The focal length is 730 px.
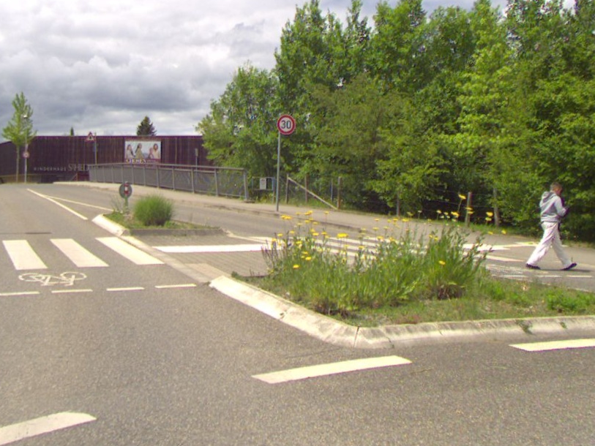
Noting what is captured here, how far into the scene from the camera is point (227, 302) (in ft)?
28.4

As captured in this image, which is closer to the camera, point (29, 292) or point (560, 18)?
point (29, 292)

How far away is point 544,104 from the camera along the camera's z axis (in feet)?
62.8

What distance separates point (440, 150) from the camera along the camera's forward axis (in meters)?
25.8

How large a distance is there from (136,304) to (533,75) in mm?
14719

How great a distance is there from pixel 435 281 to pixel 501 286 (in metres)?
0.77

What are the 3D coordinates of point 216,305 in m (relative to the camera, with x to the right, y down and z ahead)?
(-0.95, 0.93, 8.43)

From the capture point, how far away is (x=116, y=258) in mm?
12044

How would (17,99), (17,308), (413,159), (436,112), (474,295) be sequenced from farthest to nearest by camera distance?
(17,99) > (436,112) > (413,159) > (474,295) > (17,308)

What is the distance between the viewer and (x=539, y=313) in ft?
26.8

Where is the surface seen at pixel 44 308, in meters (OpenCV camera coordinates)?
(-2.82, 0.93, 7.82)

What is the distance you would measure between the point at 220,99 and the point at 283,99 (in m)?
3.91

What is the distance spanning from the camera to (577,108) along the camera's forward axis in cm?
1863

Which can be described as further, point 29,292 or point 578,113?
point 578,113

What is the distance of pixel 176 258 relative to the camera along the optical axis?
1231 centimetres

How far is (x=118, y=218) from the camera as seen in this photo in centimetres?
1740

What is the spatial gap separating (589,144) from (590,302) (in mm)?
8960

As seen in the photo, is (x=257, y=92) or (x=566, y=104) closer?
(x=566, y=104)

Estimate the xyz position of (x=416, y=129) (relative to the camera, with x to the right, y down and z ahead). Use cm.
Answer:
(398, -311, 2596)

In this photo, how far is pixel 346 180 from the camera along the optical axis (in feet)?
81.7

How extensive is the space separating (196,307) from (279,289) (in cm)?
122

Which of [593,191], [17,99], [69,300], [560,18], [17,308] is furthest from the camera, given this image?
[17,99]

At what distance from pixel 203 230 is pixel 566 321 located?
9838 mm
